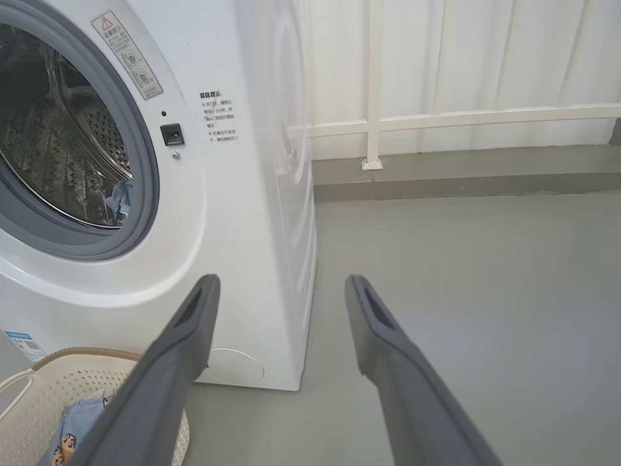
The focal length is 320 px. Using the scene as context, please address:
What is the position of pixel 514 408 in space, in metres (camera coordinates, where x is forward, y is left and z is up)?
(0.495, -0.302, -0.260)

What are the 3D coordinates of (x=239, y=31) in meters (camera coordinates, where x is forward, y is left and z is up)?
(0.245, 0.057, 0.162)

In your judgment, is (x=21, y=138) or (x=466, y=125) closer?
(x=21, y=138)

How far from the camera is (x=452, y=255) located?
0.809m

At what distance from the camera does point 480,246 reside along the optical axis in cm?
82.5

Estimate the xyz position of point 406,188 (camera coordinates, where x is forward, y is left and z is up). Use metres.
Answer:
(1.039, -0.298, 0.141)

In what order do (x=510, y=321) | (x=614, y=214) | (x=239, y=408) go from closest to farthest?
(x=239, y=408)
(x=510, y=321)
(x=614, y=214)

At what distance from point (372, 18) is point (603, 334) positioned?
34.58 inches

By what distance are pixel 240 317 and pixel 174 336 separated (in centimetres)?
37.1

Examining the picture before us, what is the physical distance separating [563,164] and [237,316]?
1094 mm

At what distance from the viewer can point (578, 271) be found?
2.376ft

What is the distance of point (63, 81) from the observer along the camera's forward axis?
0.605 m

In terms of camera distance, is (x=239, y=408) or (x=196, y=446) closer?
(x=196, y=446)

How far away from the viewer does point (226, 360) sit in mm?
487

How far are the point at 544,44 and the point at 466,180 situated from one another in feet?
1.420

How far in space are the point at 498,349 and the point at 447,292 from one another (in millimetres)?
150

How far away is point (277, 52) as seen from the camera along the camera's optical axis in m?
0.368

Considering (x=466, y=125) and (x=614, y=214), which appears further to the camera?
(x=466, y=125)

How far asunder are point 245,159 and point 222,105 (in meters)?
0.052

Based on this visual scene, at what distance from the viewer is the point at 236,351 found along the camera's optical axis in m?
0.470

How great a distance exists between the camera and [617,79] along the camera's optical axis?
3.250 feet

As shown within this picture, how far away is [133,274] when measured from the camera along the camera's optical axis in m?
0.425

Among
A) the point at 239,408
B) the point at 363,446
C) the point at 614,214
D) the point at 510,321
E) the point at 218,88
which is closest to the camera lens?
the point at 218,88
